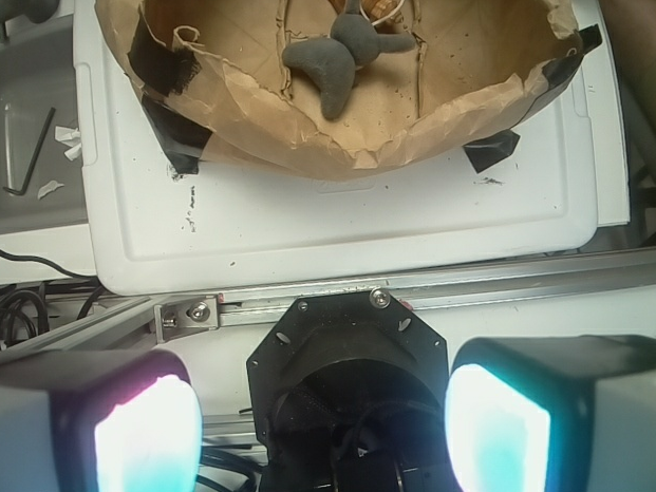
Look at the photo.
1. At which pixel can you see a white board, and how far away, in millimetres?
(337, 228), 277mm
